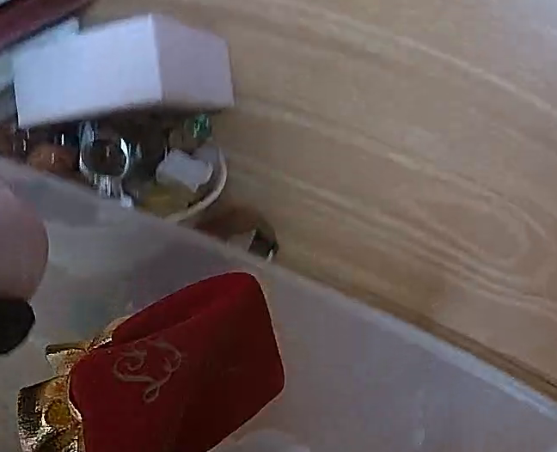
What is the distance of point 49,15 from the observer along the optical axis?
0.21 meters

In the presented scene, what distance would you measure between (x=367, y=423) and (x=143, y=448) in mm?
95

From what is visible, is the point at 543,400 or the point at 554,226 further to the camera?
the point at 554,226

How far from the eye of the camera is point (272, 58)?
0.789 ft

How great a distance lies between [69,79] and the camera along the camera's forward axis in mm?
193

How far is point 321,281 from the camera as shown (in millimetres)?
284

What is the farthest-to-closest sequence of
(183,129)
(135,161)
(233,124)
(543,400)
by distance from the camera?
1. (233,124)
2. (183,129)
3. (135,161)
4. (543,400)

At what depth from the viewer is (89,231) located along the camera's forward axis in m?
0.18

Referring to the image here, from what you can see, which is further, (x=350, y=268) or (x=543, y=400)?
(x=350, y=268)

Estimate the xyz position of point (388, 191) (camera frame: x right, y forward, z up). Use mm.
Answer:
(54, 255, 18)

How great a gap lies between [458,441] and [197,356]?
0.324 ft

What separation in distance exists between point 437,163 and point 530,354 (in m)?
0.12

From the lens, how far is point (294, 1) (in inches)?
8.82

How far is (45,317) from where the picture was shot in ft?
0.64

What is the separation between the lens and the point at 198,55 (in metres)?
0.21

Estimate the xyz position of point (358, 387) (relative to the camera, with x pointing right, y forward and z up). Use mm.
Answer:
(27, 163, -49)

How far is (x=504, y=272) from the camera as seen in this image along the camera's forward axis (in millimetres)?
252

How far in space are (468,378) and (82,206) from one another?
0.446 ft

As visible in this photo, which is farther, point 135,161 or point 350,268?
point 350,268

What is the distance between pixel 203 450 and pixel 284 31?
0.18 meters

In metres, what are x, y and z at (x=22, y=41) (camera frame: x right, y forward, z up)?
(-0.103, 0.204, 0.086)

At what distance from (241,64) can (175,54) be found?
0.188 ft

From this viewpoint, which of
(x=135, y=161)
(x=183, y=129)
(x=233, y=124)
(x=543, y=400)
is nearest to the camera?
(x=543, y=400)
